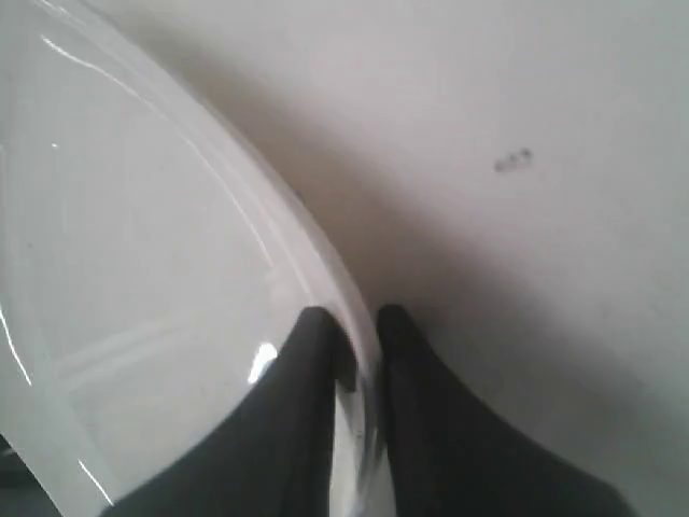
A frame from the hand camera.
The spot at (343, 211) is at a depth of 12 cm.
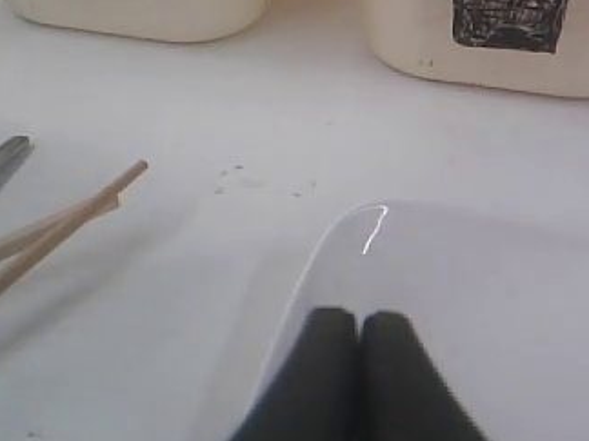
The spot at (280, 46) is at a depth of 51 cm.
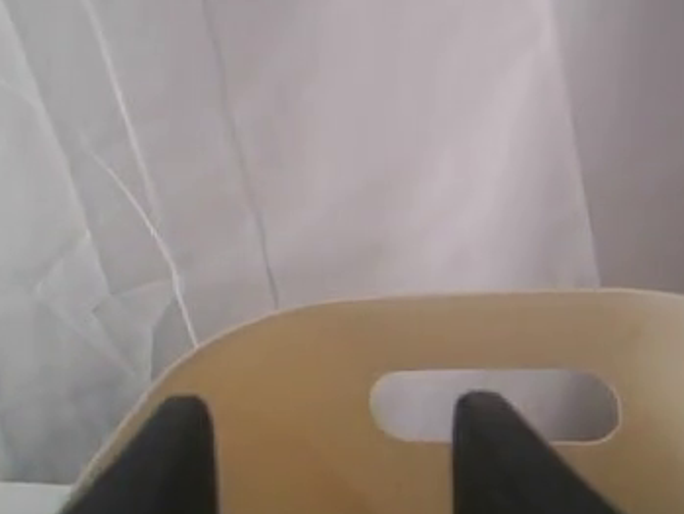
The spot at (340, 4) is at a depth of 41 cm.
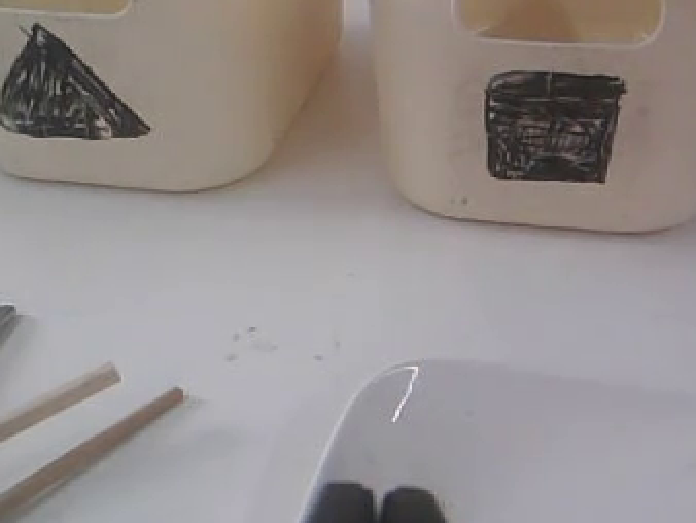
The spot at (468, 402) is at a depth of 38 cm.
